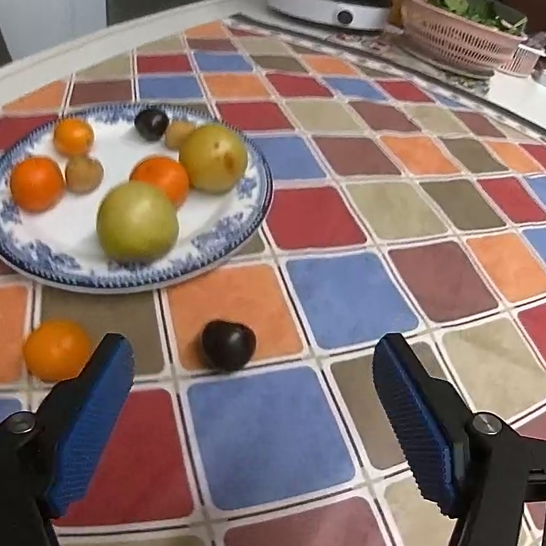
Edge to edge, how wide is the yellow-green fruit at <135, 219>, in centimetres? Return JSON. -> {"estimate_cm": 4.6}
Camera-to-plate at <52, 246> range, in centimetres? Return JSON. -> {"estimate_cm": 24.1}
